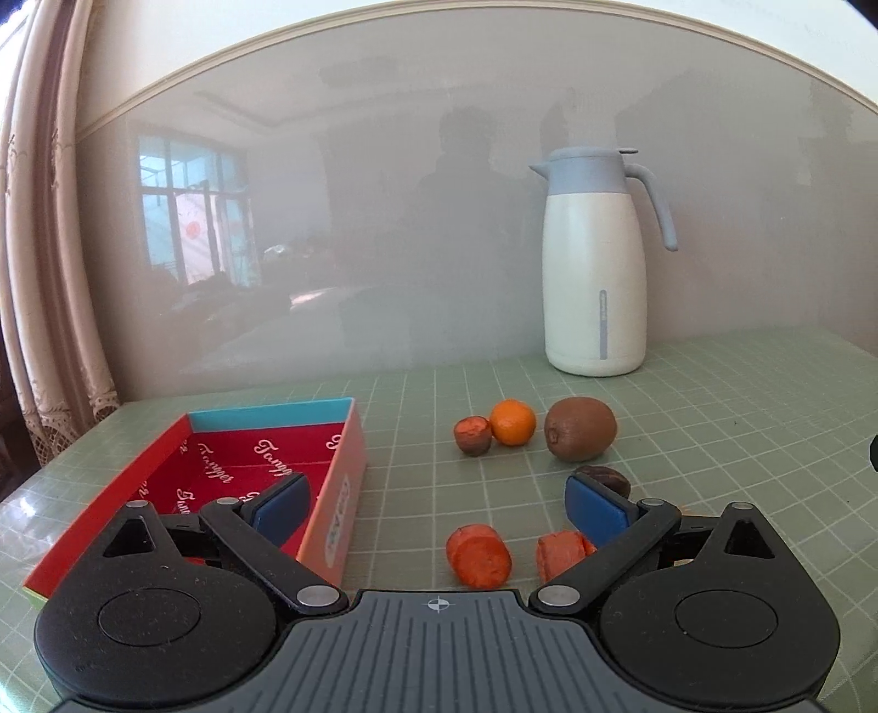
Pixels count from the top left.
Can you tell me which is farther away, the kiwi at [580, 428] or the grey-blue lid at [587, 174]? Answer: The grey-blue lid.
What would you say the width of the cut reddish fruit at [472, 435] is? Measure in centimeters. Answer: 3 cm.
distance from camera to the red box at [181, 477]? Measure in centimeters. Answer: 30 cm.
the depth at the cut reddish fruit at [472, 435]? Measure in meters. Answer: 0.32 m.
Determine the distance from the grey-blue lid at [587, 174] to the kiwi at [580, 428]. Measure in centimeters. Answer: 29 cm.
